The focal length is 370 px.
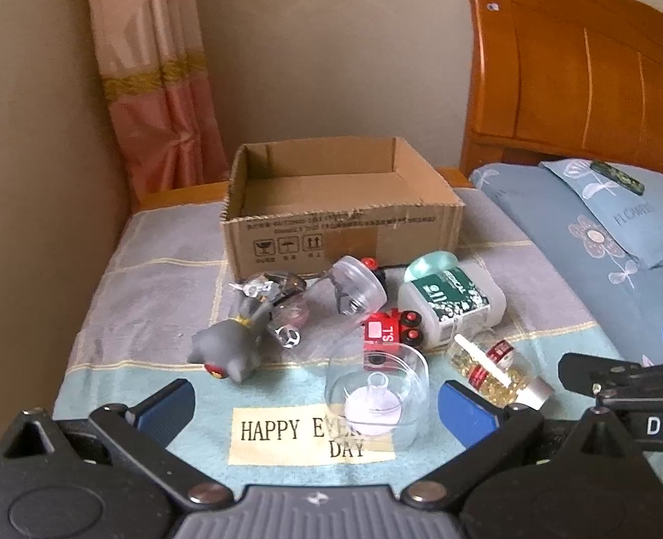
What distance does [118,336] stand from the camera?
0.321 meters

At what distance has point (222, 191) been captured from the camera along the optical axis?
0.564 m

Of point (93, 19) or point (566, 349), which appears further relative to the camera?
point (93, 19)

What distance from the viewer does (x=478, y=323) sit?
0.311 metres

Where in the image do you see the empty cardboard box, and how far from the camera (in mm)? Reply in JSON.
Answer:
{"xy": [342, 219], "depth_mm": 359}

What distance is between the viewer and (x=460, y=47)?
89.9 centimetres

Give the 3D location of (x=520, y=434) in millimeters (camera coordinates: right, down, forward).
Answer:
(46, 39, 76)

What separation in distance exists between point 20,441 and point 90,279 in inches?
28.23

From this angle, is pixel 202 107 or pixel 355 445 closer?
pixel 355 445

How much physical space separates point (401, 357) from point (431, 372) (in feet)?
0.109

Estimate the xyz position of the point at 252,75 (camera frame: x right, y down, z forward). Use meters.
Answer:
(-0.218, -0.551, 0.936)

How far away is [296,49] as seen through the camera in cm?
90.2

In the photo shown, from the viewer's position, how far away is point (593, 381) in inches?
4.78

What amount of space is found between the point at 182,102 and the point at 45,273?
0.441 meters

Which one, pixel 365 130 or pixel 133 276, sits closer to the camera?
pixel 133 276

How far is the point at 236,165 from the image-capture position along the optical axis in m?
0.468

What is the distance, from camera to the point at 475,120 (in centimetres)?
86.7

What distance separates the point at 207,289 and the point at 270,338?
101 millimetres
